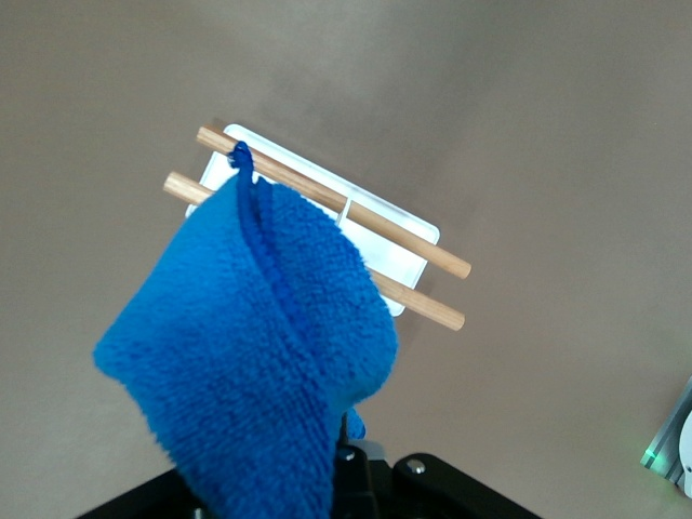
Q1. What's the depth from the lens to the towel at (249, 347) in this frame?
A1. 9.5 cm.

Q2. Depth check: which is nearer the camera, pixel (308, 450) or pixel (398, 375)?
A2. Pixel (308, 450).

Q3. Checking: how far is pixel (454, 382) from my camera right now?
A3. 47.5 cm.

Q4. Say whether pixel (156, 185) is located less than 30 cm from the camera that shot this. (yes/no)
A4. No.

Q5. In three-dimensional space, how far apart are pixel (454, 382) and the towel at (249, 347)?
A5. 42.2 cm.

